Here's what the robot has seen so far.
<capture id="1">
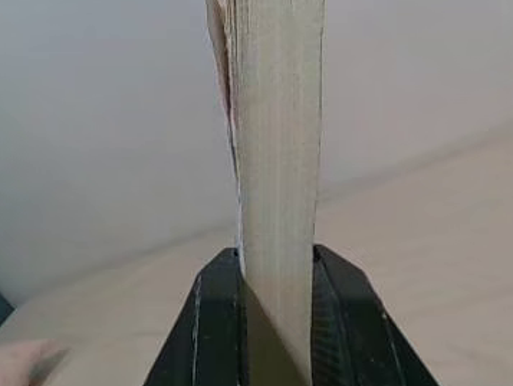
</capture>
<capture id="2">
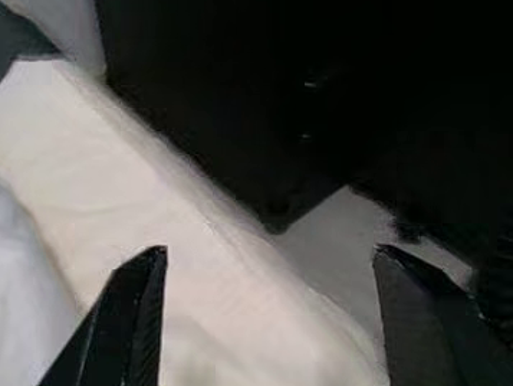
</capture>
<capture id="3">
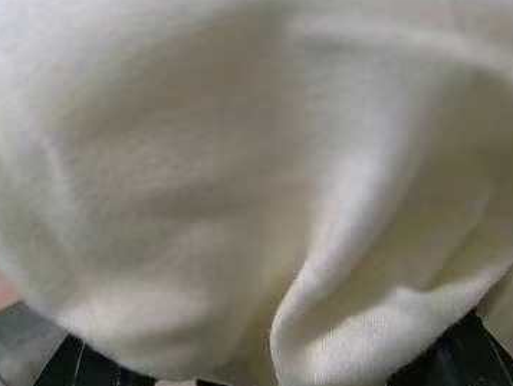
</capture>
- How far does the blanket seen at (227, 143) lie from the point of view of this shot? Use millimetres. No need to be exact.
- 61 mm
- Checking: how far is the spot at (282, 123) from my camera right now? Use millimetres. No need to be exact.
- 63 mm
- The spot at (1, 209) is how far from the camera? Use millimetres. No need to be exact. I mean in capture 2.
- 202 mm
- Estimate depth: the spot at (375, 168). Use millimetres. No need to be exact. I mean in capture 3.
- 64 mm
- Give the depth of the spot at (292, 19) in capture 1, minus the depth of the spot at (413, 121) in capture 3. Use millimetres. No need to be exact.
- 25 mm
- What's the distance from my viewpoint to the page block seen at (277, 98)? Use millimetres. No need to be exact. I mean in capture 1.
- 90 mm
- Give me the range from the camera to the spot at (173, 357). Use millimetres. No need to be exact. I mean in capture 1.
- 76 mm
